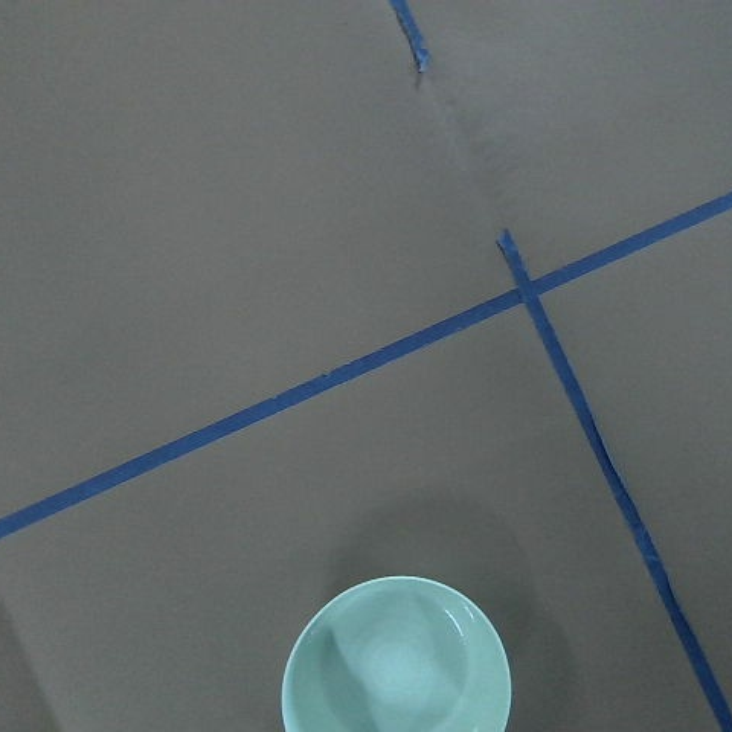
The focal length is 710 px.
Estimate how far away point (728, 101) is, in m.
0.462
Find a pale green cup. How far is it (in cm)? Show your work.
Pixel: (398, 654)
Edge pixels: (292, 654), (504, 654)
Size in pixels = 504 - 292 = 212 px
True size ~ 11.5 cm
Depth = focal length * true size / size in pixels = 710 * 11.5 / 212 = 38.5 cm
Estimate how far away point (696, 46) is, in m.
0.464
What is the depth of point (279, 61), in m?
0.439
